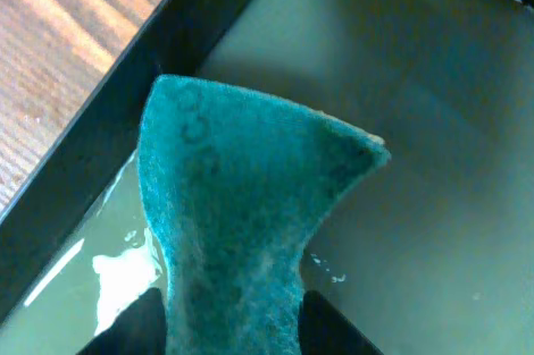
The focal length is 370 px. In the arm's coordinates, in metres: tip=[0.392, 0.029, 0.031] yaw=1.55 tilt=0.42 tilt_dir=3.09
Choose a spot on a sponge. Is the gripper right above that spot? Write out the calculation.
Sponge: pixel (241, 202)
Spot straight below the gripper: (228, 309)
Error right in the picture ≈ 0.003 m
Error up in the picture ≈ 0.028 m
Picture right, in the arm's axes = (cos(yaw), sin(yaw)) = (cos(1.55), sin(1.55)) = (0.021, 1.000)
Picture up, in the arm's axes = (-sin(yaw), cos(yaw)) = (-1.000, 0.021)
Move = error right · picture right + error up · picture up = 0.003 · (0.021, 1.000) + 0.028 · (-1.000, 0.021) = (-0.028, 0.004) m
New position = tip + move = (0.392, 0.029) + (-0.028, 0.004) = (0.364, 0.033) m
Length of the move = √((-0.028)² + 0.004²) = 0.028 m
Lined up (within 0.02 m)? 0.028 ≥ 0.02, so no
